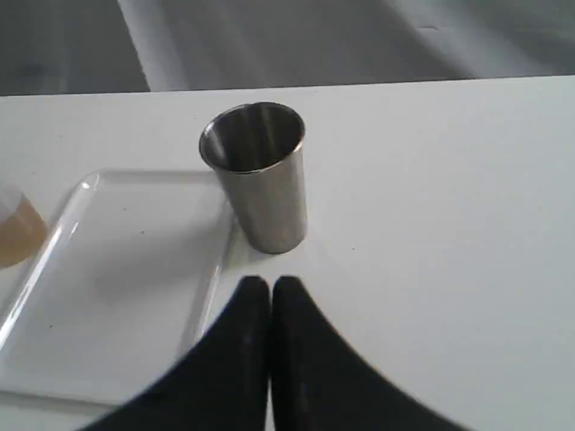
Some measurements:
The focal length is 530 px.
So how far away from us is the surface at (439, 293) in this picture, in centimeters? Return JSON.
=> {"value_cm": 46}
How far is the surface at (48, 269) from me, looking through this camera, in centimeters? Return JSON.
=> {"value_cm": 53}
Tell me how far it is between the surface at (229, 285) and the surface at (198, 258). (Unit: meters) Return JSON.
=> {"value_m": 0.05}
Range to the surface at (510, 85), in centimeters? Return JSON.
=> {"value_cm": 64}
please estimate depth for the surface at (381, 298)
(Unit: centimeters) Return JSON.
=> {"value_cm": 47}
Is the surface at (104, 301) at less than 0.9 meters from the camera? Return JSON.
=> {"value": true}
